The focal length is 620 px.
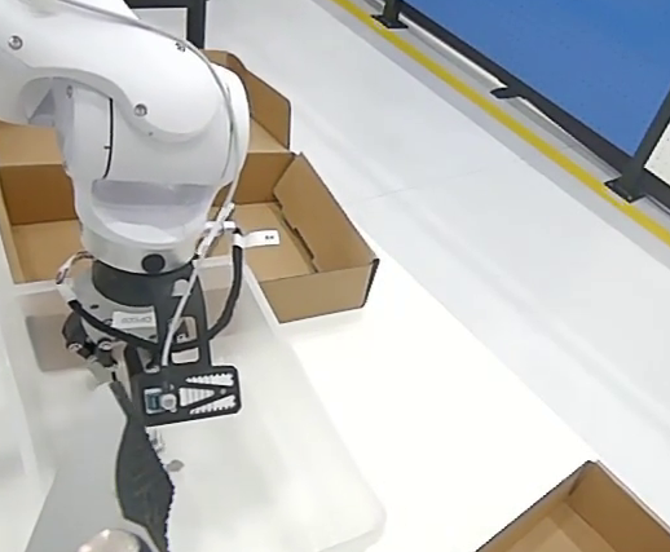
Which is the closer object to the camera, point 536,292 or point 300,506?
point 300,506

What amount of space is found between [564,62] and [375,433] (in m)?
1.99

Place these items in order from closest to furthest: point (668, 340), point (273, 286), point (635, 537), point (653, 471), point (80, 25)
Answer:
point (80, 25), point (635, 537), point (273, 286), point (653, 471), point (668, 340)

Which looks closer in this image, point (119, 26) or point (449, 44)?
point (119, 26)

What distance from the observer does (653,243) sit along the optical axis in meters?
1.96

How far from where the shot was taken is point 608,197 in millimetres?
2124

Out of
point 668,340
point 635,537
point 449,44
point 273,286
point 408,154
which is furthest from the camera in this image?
point 449,44

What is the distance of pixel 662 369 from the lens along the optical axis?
1.51 metres

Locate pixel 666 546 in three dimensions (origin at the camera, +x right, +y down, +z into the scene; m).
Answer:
(0.267, 0.228, 0.464)

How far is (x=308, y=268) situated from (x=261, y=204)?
11.4cm

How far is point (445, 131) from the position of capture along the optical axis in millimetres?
2256

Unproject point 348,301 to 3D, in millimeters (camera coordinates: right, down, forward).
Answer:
(11, 36, 683)

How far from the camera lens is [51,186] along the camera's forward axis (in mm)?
676

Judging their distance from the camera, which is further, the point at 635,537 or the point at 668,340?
the point at 668,340

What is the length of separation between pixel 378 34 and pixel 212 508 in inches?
101.89

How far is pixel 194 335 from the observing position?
485 millimetres

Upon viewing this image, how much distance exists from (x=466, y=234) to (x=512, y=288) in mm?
235

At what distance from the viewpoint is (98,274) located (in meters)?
0.47

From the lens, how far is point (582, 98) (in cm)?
215.5

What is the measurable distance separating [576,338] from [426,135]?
975 mm

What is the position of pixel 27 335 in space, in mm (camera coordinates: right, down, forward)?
(-249, 54, 569)

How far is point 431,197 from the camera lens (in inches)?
75.98

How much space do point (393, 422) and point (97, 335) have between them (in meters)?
0.26
